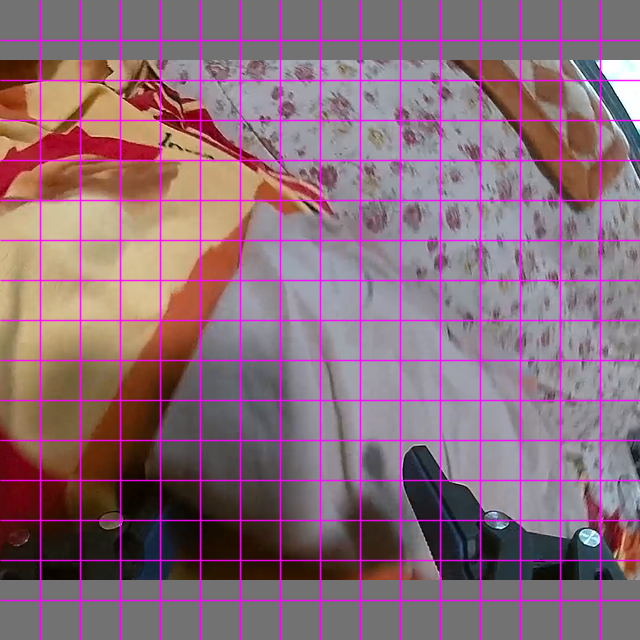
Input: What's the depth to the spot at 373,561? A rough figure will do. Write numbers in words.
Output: one hundred thirteen millimetres
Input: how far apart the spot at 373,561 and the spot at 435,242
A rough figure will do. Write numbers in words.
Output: three hundred seventy-nine millimetres
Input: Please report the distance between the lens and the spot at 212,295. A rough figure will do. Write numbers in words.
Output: one hundred fifty-six millimetres
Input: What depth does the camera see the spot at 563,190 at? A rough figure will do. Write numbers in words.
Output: four hundred twenty-eight millimetres
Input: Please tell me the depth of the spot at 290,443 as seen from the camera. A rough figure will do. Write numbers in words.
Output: one hundred eleven millimetres
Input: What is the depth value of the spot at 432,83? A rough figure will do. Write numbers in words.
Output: three hundred seventy-two millimetres
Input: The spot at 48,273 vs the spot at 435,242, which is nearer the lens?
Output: the spot at 48,273
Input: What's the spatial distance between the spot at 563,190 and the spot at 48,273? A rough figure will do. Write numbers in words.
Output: six hundred nineteen millimetres
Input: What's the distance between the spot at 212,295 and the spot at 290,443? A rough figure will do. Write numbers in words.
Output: eighty-one millimetres
